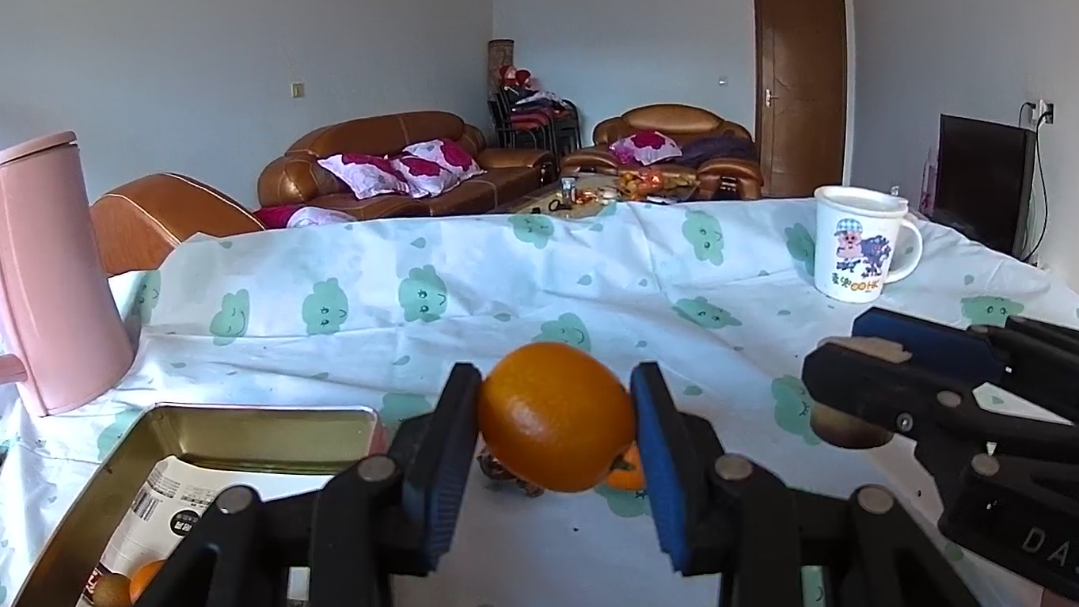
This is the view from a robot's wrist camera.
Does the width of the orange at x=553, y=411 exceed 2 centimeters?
Yep
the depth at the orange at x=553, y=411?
Its depth is about 4.1 inches.
